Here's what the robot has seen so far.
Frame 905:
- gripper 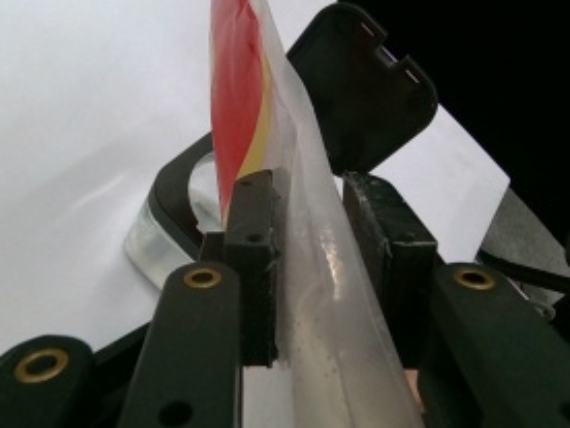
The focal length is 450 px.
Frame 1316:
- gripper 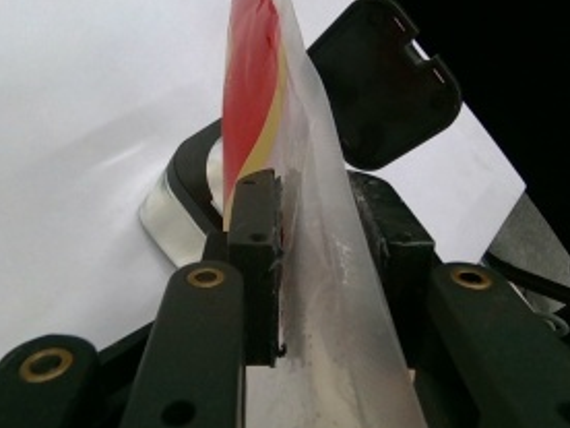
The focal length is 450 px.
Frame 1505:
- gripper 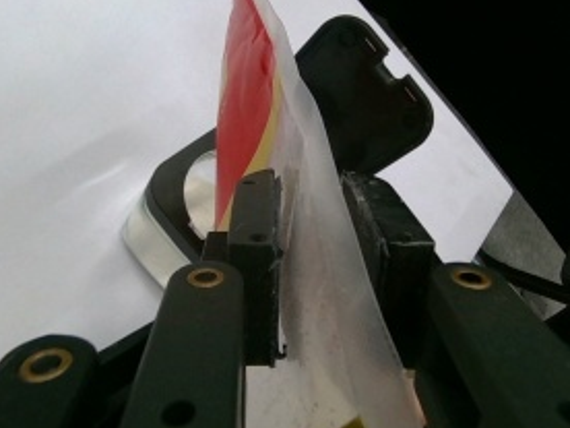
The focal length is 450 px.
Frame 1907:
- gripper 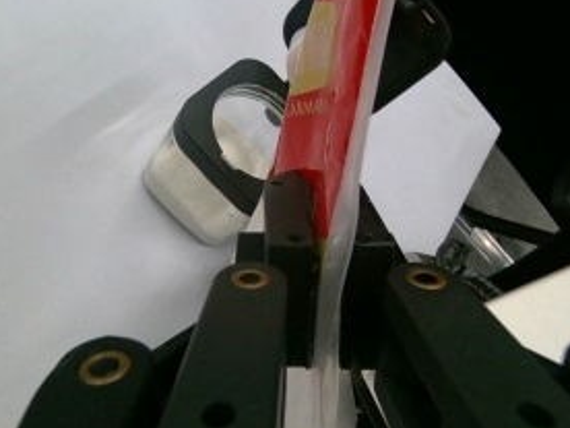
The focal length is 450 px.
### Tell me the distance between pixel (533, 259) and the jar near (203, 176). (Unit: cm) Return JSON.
{"answer_cm": 40.7}

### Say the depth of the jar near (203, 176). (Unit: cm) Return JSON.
{"answer_cm": 23.0}

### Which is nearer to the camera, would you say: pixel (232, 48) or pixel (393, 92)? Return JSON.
{"answer": "pixel (393, 92)"}

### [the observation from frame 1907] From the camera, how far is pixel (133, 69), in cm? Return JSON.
{"answer_cm": 29.7}

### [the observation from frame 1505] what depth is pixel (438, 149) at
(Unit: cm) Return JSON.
{"answer_cm": 44.8}

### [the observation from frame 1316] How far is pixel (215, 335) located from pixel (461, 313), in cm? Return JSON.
{"answer_cm": 3.7}

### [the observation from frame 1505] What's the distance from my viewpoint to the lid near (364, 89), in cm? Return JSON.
{"answer_cm": 21.2}

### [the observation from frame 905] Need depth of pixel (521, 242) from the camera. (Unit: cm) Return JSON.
{"answer_cm": 141.9}

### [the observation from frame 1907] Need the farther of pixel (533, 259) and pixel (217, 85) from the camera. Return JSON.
{"answer": "pixel (533, 259)"}

